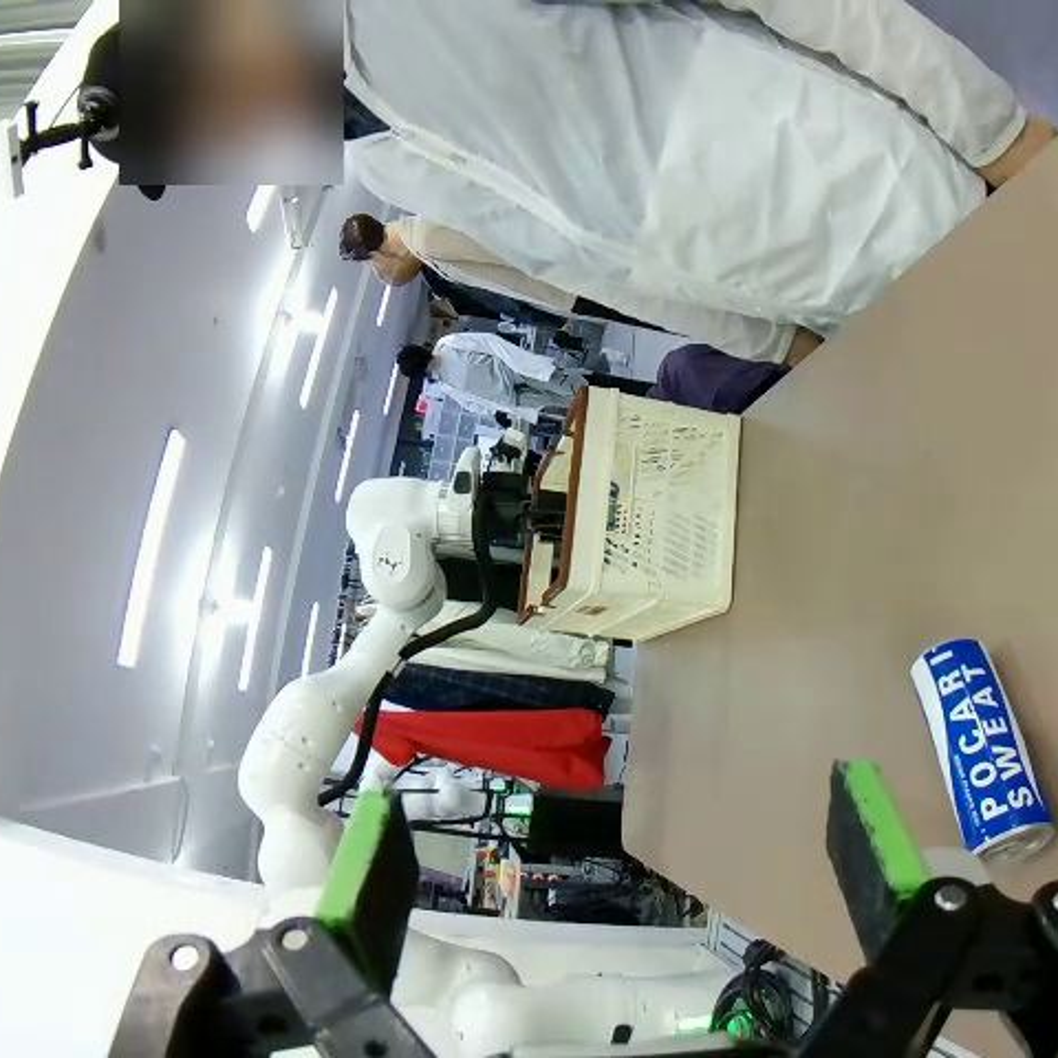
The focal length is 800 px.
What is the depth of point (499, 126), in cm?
63.1
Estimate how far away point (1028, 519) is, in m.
0.457
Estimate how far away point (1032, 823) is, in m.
0.369
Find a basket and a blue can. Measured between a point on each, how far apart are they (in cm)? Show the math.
Basket: pixel (640, 567), depth ~ 90.3 cm
Blue can: pixel (997, 799), depth ~ 38.4 cm
Offset in the image plane ~ 22.1 cm
Depth offset = 90.3 - 38.4 = 51.9 cm
Total distance = sqrt(offset in the image plane**2 + depth offset**2) = sqrt(22.1**2 + 51.9**2) = 56.4 cm
